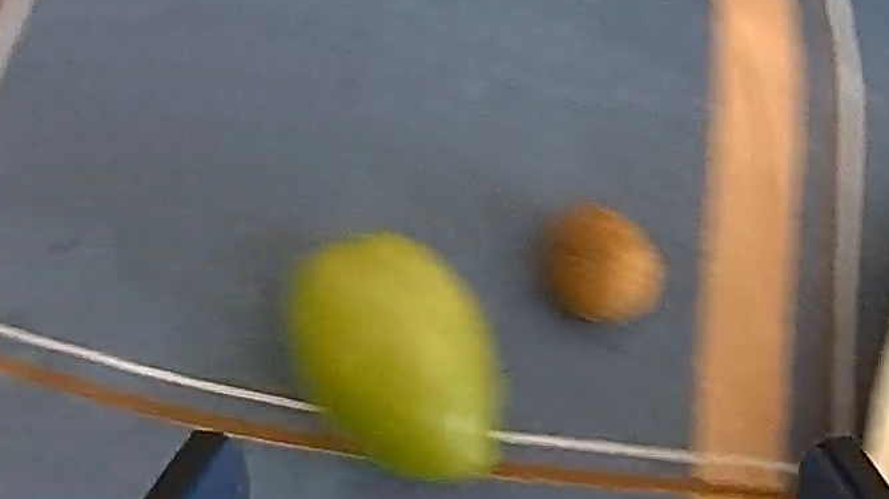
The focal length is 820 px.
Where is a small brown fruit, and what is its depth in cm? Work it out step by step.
Position in the image: (600, 256)
Edge pixels: (544, 264), (663, 264)
Apparent span = 663 - 544 = 119 px
True span ≈ 2.7 cm
Distance = focal length · true span / apparent span = 820 · 2.7 / 119 = 18.6 cm
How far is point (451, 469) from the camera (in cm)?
15.5
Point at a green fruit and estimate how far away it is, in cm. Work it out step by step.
Position in the image: (393, 346)
Edge pixels: (365, 235), (423, 477)
Apparent span = √((423 - 365)² + (477 - 235)²) = 249 px
True span ≈ 4.9 cm
Distance = focal length · true span / apparent span = 820 · 4.9 / 249 = 16.1 cm
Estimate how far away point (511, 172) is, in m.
0.200
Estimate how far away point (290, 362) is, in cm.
17.2
